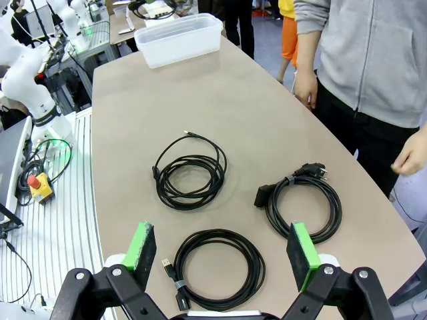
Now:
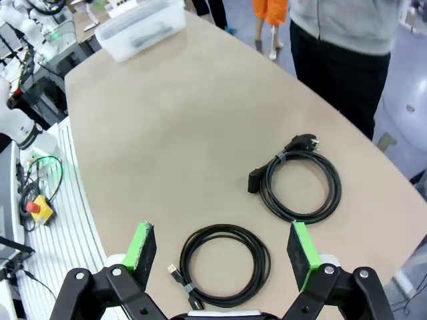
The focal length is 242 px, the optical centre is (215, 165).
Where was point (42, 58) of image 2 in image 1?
[73, 49]
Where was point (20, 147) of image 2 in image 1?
[35, 123]
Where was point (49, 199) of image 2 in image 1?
[51, 179]
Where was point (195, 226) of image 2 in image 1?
[195, 227]
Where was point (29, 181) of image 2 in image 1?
[36, 157]
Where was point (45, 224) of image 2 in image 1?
[40, 202]
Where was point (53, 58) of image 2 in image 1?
[83, 52]
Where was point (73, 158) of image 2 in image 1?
[85, 147]
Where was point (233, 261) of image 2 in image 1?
[227, 267]
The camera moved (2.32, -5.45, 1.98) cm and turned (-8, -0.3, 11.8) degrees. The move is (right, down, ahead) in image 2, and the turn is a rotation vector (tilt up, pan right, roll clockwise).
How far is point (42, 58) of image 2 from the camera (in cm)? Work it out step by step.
Match in image 1: (73, 49)
Lens distortion: too large to triangulate
Depth: about 138.5 cm
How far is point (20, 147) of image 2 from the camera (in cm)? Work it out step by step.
Match in image 1: (35, 123)
Lens distortion: too large to triangulate
Depth: about 73.9 cm
